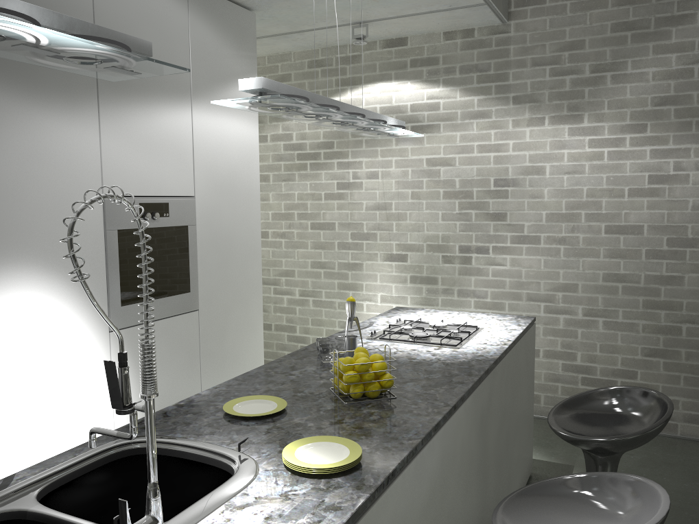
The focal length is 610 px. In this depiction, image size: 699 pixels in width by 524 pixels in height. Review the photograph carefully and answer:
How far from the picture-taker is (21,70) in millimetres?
2658

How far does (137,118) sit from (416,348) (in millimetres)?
1913

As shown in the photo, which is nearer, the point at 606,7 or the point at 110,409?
the point at 110,409

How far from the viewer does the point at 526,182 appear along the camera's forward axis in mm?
4584

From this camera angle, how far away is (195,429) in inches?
74.8

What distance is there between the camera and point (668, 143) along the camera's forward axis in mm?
4152

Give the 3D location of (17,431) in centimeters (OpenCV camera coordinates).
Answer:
(-147, 75, 270)

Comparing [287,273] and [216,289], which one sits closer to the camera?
[216,289]

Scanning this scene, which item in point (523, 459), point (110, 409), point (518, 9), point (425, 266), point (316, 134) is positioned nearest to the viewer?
point (110, 409)

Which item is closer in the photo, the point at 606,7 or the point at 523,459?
the point at 523,459

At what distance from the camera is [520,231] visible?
464cm

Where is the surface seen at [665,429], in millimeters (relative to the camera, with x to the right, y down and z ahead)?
(2247, 1194, 4331)

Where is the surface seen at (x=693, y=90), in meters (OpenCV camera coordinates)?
(2.30, -1.15, 4.06)

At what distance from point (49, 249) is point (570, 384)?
144 inches

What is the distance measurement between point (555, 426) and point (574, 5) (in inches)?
128

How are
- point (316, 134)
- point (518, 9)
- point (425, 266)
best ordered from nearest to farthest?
point (518, 9) → point (425, 266) → point (316, 134)

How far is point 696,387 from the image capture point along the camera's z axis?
4218 millimetres

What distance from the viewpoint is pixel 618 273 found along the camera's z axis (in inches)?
172

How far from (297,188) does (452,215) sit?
4.76 feet

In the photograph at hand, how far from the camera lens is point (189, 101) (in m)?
3.63

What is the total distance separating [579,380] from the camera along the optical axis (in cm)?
455

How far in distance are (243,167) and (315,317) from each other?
1832mm

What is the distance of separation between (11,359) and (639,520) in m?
2.49
